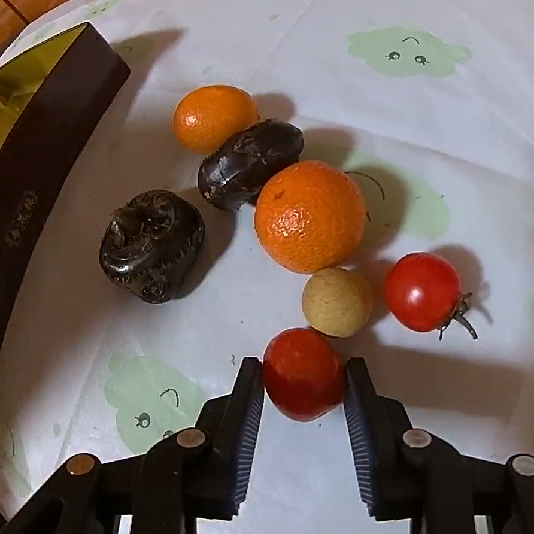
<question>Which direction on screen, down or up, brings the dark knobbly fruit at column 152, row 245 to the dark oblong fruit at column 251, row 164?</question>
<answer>up</answer>
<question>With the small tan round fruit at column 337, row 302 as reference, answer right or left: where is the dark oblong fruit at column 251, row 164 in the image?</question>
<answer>left</answer>
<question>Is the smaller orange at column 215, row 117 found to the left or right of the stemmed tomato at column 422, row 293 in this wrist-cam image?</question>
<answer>left</answer>
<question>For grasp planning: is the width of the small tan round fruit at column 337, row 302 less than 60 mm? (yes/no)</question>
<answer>yes</answer>
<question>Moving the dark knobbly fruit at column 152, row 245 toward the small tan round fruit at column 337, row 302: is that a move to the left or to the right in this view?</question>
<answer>right</answer>
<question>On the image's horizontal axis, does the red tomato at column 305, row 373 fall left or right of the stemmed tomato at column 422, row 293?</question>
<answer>left</answer>
